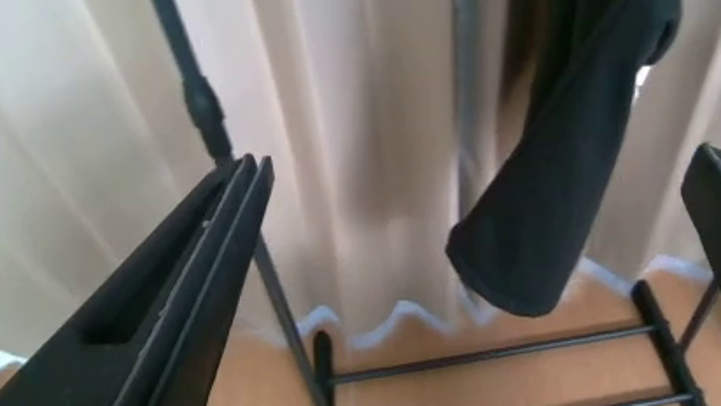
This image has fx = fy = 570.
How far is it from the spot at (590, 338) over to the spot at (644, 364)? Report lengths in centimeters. ~12.6 cm
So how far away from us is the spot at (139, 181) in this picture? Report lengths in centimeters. ~92.5 cm
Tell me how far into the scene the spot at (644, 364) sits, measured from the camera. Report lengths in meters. ~1.187 m
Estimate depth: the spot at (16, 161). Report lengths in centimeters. ~85.2 cm
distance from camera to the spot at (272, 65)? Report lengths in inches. ~32.3 in
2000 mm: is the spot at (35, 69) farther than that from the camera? no
